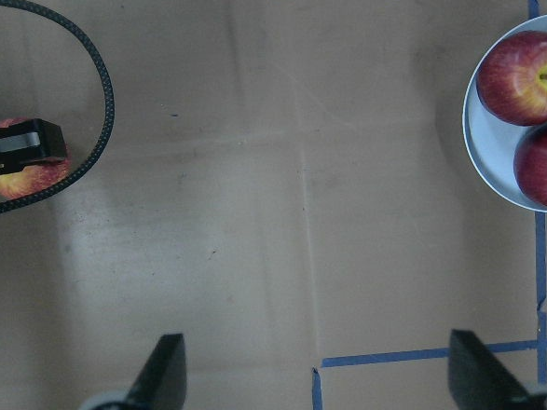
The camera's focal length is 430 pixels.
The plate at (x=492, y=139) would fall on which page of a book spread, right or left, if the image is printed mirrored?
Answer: left
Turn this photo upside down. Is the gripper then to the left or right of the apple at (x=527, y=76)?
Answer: right
